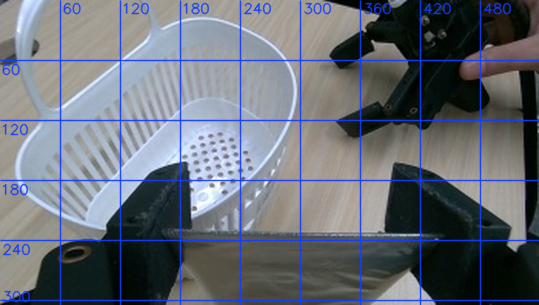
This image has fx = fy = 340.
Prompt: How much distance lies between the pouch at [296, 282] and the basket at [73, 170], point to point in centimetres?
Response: 17.2 centimetres

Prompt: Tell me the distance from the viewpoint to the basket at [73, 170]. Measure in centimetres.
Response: 19.4 centimetres

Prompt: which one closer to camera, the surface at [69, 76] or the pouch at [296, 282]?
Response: the pouch at [296, 282]

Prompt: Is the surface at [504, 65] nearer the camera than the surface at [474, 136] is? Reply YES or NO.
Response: YES

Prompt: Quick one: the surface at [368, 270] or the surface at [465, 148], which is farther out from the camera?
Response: the surface at [465, 148]

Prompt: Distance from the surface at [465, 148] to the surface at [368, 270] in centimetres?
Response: 28.3 centimetres

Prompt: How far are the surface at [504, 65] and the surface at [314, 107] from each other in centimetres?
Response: 15.2 centimetres

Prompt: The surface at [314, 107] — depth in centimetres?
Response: 33.0 centimetres

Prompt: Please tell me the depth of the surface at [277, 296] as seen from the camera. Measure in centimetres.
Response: 8.0 centimetres

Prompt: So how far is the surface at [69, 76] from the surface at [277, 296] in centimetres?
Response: 35.0 centimetres

